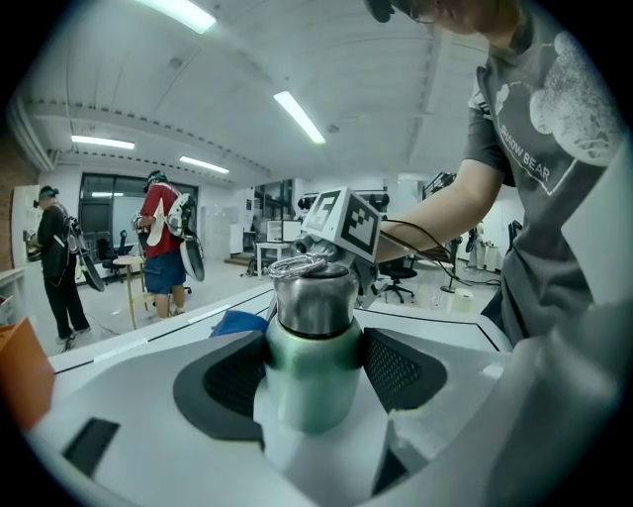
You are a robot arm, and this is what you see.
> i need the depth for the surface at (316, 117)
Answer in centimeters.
around 197.4 centimeters
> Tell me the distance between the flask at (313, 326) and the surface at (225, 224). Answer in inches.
around 220.9 inches
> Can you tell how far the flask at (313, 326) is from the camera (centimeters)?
around 6.8 centimeters
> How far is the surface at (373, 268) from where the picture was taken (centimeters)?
around 16.7 centimeters
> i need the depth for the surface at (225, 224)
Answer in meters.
around 4.619 meters
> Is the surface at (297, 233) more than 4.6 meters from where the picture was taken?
no
